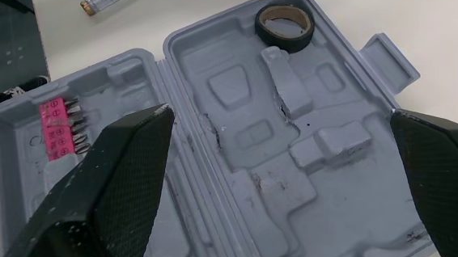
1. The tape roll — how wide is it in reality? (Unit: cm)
4.3cm
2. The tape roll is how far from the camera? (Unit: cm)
23.1cm
